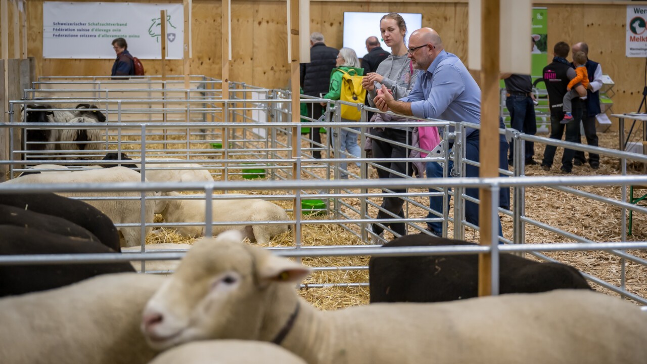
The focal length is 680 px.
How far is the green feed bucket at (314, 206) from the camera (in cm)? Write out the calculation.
Edges: (301, 206), (326, 206)
Physical span: about 27.7 cm
Apparent span = 326 - 301 = 25 px
Distance = focal length * physical span / apparent span = 680 * 27.7 / 25 = 753.4 cm
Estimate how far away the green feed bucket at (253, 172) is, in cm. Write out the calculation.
Edges: (241, 171), (265, 172)
Physical span: about 33.9 cm
Apparent span = sqrt((265 - 241)^2 + (172 - 171)^2) = 24 px
Distance = focal length * physical span / apparent span = 680 * 33.9 / 24 = 960.5 cm
